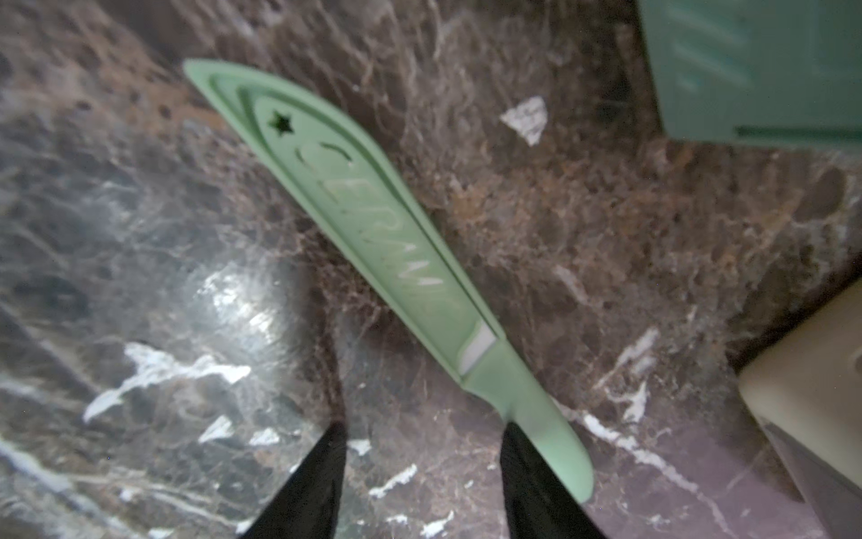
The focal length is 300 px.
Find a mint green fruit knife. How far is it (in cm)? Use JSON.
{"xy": [318, 152], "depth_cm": 6.1}
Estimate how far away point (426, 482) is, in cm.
11.3
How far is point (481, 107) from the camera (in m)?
0.064
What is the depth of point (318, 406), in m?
0.089
